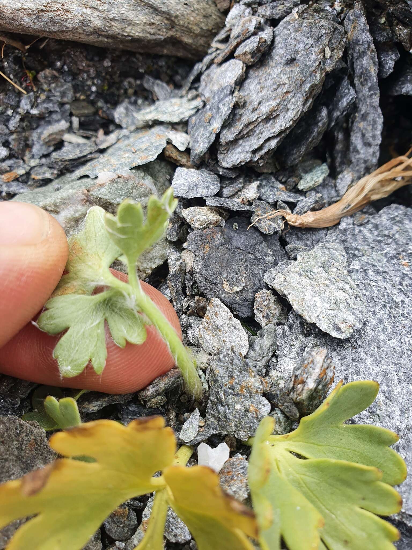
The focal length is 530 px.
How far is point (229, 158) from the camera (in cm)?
9.6
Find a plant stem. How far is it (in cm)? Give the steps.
Pixel: (172, 343)
Endpoints: (140, 290), (201, 395)
Size in pixels = sqrt((201 - 140)**2 + (395 - 290)**2) = 121 px
Physical size ~ 1.7 cm
Depth = focal length * physical size / size in pixels = 530 * 1.7 / 121 = 7.4 cm
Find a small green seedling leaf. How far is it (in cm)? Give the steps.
Pixel: (116, 293)
Endpoints: (99, 372), (124, 201)
Size in pixels = sqrt((124 - 99)**2 + (372 - 201)**2) = 173 px
Physical size ~ 2.4 cm
Depth = focal length * physical size / size in pixels = 530 * 2.4 / 173 = 7.4 cm
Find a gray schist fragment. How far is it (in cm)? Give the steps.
Pixel: (282, 86)
Endpoints: (229, 167), (329, 12)
Size in pixels = sqrt((329 - 229)**2 + (167 - 12)**2) = 184 px
Physical size ~ 3.3 cm
Depth = focal length * physical size / size in pixels = 530 * 3.3 / 184 = 9.5 cm
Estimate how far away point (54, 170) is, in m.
0.105
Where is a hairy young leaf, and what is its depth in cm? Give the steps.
Pixel: (90, 328)
Endpoints: (41, 329), (140, 315)
Size in pixels = sqrt((140 - 41)**2 + (329 - 315)**2) = 100 px
Physical size ~ 1.4 cm
Depth = focal length * physical size / size in pixels = 530 * 1.4 / 100 = 7.4 cm
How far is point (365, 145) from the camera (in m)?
0.099
